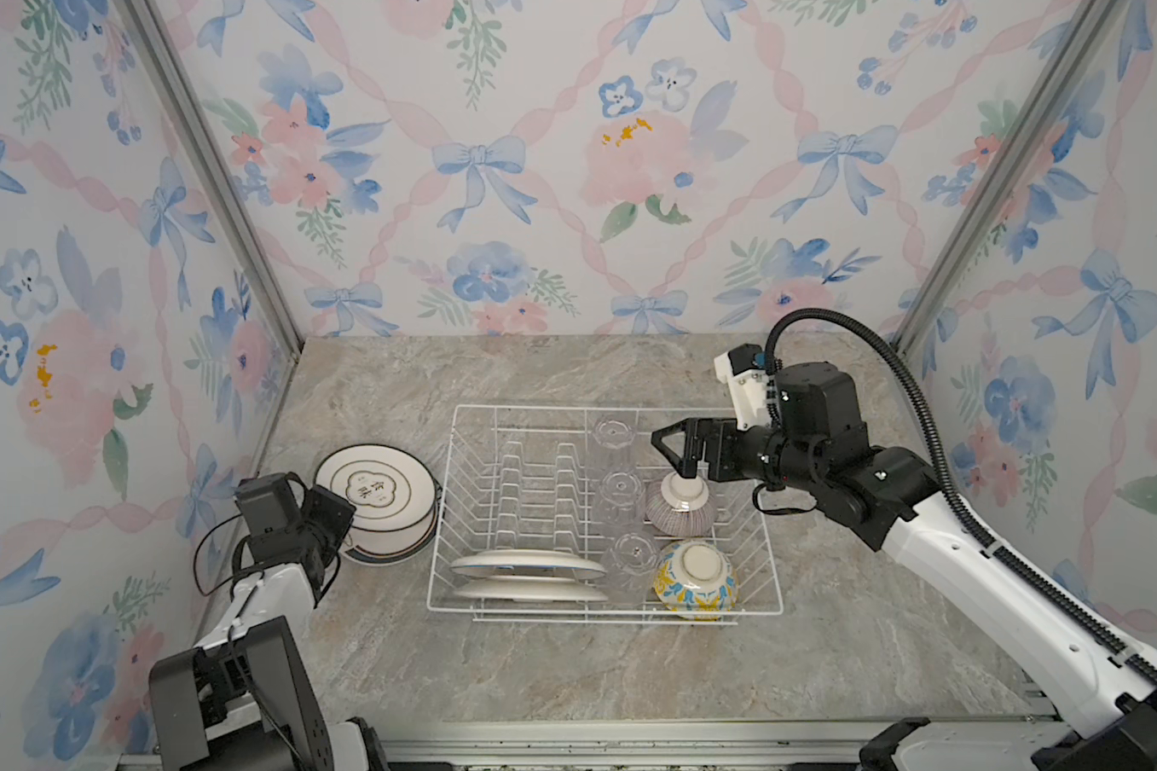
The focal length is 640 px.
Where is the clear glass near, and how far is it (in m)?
(620, 565), 0.817 m
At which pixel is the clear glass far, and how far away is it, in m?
(612, 432), 0.961 m
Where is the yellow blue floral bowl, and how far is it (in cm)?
(694, 580), 85.2 cm
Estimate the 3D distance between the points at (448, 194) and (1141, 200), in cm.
91.9
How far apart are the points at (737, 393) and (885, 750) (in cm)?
39.9
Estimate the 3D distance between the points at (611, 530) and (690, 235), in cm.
51.2
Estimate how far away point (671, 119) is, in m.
0.93
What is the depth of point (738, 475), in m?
0.69
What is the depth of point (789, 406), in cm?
59.0
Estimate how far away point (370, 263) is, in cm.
111.9
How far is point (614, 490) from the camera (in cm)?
90.1
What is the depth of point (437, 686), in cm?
84.1
